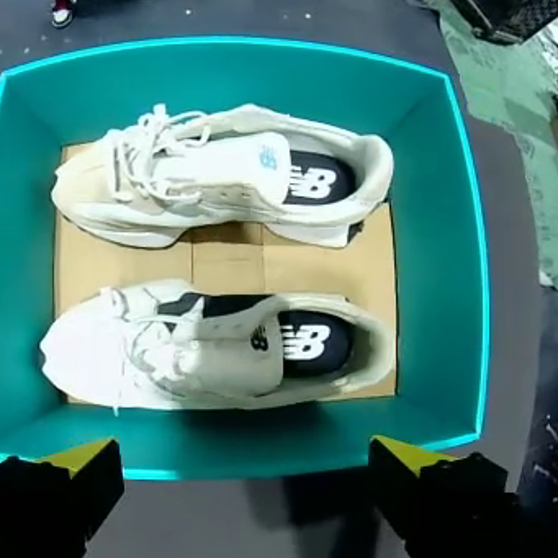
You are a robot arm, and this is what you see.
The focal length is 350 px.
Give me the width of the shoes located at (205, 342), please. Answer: Roughly 3.3 inches.
